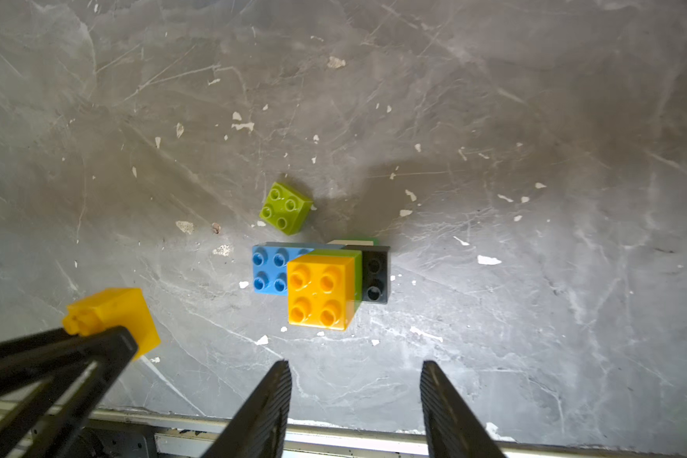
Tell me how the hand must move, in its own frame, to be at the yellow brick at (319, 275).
Left by 1.6cm / up by 0.9cm / forward by 4.3cm.
